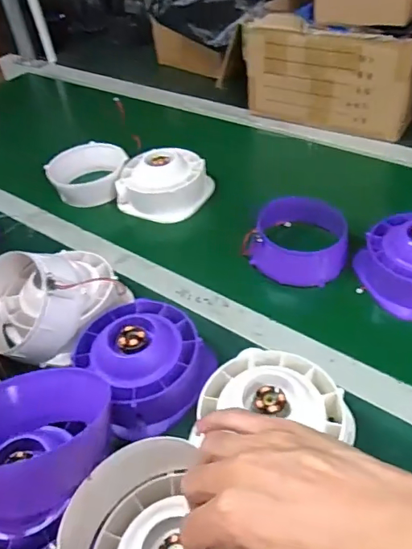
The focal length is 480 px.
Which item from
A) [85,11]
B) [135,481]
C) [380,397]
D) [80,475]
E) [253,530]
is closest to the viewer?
[253,530]

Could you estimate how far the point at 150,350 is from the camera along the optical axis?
1.592 feet

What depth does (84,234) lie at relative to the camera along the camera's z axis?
28.30 inches

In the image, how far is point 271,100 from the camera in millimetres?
890

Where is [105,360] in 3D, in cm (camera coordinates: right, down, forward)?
(-9.9, 8.5, 48.4)

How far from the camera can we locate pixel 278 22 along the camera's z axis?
79.1cm

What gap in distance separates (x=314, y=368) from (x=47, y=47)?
1165mm

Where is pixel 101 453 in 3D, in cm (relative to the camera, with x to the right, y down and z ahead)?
(-8.0, 13.9, 37.8)

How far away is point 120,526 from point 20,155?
1119 millimetres

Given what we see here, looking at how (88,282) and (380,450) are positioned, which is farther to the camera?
(88,282)

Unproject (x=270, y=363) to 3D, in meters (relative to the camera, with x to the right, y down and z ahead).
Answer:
(0.064, 0.087, 0.477)

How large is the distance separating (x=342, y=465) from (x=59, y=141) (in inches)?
51.52

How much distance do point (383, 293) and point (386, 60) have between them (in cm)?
40.2

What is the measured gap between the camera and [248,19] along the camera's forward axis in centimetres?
85.1

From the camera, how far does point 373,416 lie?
0.467 meters

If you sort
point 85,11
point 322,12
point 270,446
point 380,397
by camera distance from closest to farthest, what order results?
1. point 270,446
2. point 380,397
3. point 322,12
4. point 85,11

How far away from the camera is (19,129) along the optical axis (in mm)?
1263

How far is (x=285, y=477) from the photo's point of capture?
0.245 metres

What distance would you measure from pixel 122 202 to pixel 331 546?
2.056ft

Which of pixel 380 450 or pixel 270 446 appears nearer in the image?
pixel 270 446

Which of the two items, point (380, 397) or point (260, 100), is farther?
point (260, 100)

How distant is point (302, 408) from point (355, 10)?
75.9 cm

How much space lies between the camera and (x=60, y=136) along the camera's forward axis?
136.5 cm
